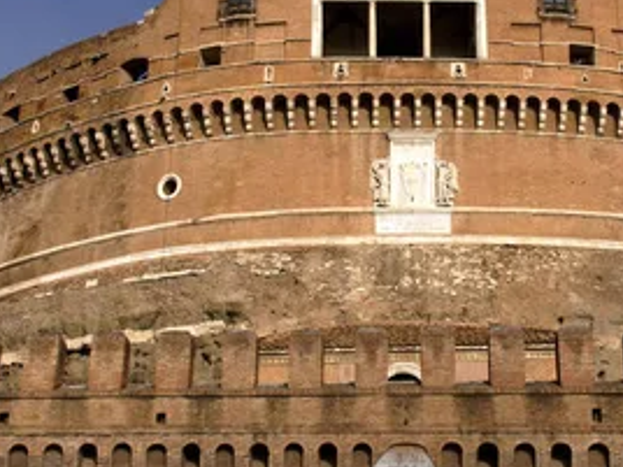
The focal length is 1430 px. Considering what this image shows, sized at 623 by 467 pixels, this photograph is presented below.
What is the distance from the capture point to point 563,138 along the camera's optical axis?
98.6 feet

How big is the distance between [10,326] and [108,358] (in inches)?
379

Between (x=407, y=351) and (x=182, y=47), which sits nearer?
(x=407, y=351)

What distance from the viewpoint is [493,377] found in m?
21.9

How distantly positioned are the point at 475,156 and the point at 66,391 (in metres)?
10.9

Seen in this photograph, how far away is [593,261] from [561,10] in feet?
19.2

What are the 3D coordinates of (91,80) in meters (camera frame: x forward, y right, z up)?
(33.07, -4.99, 3.51)

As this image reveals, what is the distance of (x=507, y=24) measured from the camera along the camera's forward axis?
101 ft

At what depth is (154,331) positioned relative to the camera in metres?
29.4

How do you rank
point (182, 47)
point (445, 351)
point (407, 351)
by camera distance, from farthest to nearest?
1. point (182, 47)
2. point (407, 351)
3. point (445, 351)

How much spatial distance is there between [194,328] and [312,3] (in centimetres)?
767

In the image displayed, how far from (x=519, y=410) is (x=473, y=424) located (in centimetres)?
74

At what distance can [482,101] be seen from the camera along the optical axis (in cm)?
2989

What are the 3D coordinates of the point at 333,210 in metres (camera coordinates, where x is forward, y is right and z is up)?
(29.53, 0.46, 0.48)

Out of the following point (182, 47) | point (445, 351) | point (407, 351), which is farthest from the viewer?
point (182, 47)

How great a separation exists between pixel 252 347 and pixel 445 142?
9.05 meters

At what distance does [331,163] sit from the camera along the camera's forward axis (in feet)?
98.4

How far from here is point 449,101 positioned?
29.9 m

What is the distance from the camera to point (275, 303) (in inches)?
1130

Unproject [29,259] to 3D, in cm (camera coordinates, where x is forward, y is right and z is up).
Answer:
(3263, -628, -56)

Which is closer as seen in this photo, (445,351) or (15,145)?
(445,351)

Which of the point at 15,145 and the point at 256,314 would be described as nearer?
the point at 256,314

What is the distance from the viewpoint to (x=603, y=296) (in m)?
28.5
